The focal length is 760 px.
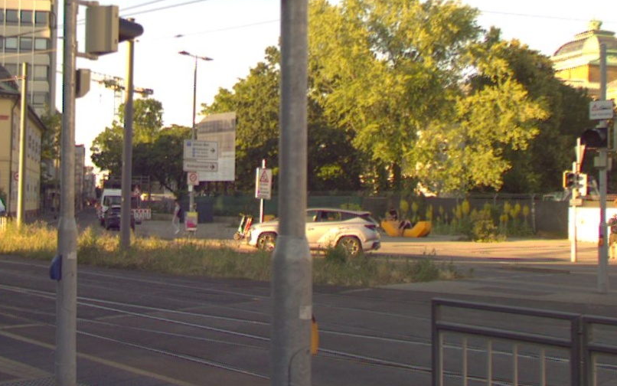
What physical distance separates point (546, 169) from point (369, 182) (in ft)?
70.8

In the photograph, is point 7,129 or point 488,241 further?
point 7,129

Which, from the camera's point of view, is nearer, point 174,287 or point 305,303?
point 305,303

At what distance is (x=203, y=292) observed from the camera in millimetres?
13829

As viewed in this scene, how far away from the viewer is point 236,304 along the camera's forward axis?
12.1 m

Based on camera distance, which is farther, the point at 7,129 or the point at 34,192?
the point at 34,192

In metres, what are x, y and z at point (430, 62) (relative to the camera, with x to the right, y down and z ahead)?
(9.76, -10.53, 66.55)

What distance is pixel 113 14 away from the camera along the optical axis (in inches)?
230

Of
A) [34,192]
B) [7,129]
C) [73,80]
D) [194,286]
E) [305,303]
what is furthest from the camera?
[34,192]

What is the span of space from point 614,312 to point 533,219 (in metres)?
37.7

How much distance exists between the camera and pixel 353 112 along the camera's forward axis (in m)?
66.1

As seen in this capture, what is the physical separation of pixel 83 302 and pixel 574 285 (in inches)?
449

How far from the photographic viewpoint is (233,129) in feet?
224

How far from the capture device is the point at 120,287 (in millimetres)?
14114

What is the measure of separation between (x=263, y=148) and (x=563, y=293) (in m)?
60.5

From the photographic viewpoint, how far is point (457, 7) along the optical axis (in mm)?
65869

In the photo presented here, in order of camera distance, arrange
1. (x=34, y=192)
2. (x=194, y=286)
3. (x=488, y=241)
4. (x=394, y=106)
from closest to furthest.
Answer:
(x=194, y=286) < (x=488, y=241) < (x=394, y=106) < (x=34, y=192)

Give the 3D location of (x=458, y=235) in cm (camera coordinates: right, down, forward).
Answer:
(886, 250, 4985)

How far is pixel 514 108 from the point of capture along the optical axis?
65.0 metres

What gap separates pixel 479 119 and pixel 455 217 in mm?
14924

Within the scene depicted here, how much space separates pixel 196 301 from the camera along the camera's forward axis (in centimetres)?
1225

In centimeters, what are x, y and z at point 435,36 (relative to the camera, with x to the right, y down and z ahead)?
(1001, -1248, 6583)

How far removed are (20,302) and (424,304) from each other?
258 inches
